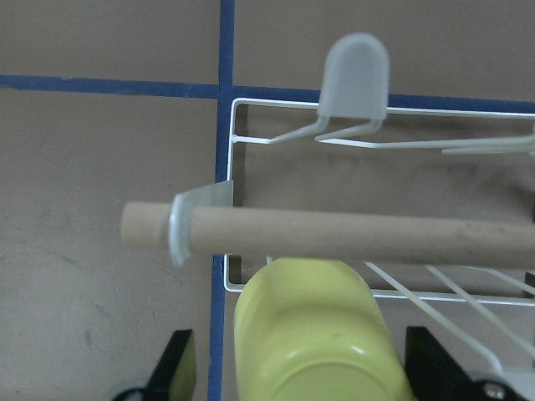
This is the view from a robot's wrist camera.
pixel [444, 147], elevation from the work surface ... 0 mm
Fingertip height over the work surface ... 118 mm
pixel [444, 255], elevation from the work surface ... 172 mm
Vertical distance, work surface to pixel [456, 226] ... 171 mm
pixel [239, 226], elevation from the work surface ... 173 mm
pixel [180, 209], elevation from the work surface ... 173 mm
